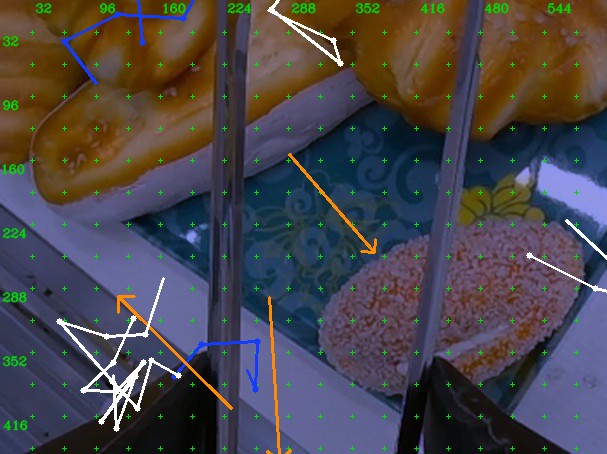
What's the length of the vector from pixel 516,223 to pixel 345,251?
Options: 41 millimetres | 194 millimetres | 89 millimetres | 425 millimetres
89 millimetres
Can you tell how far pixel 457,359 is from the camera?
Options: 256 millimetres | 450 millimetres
256 millimetres
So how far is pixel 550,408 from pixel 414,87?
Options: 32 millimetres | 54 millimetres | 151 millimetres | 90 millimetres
151 millimetres
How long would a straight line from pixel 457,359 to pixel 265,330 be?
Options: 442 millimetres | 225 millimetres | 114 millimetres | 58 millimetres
114 millimetres
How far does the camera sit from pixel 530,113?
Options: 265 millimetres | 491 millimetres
265 millimetres
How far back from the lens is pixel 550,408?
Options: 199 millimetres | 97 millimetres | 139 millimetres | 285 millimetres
285 millimetres
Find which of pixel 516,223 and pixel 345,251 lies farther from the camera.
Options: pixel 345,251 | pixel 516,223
pixel 345,251
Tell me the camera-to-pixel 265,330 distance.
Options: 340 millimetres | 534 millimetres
340 millimetres
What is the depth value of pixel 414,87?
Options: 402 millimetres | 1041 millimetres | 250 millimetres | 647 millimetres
250 millimetres
